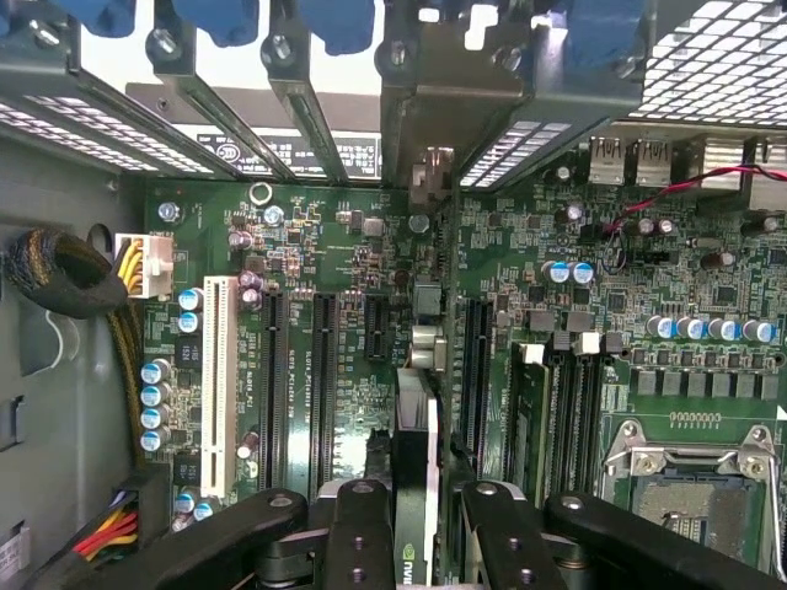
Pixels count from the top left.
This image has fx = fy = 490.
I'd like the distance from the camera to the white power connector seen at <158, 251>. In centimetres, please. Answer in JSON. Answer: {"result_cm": 17.9}
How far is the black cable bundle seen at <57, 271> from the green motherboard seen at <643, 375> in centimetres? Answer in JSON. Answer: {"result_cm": 21.0}
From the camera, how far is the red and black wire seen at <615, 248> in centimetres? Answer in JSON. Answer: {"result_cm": 19.7}
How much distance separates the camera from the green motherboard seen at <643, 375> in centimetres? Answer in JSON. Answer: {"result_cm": 19.6}
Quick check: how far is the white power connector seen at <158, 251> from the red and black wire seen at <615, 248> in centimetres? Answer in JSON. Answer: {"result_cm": 18.0}
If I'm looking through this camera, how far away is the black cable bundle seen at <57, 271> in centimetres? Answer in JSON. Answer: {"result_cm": 13.4}
